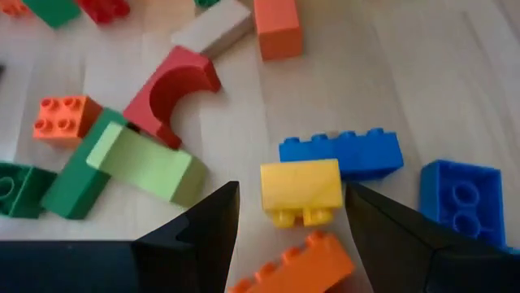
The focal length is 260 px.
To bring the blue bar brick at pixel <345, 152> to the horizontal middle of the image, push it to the left.
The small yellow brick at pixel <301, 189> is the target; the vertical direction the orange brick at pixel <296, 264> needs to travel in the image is up.
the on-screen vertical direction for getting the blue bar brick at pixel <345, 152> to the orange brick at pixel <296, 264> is down
